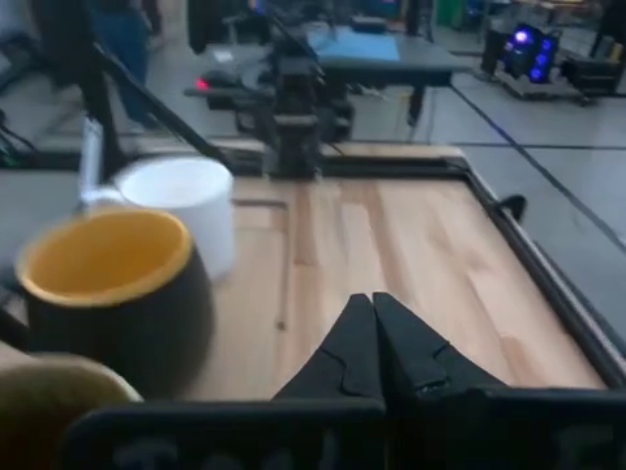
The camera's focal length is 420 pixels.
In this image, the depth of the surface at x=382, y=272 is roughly 63.5 cm.
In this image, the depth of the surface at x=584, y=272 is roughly 215.4 cm.
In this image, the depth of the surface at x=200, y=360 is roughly 25.9 cm.
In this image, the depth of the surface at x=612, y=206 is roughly 275.0 cm.
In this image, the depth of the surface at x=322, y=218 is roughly 75.5 cm.
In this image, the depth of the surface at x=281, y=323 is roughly 54.0 cm.
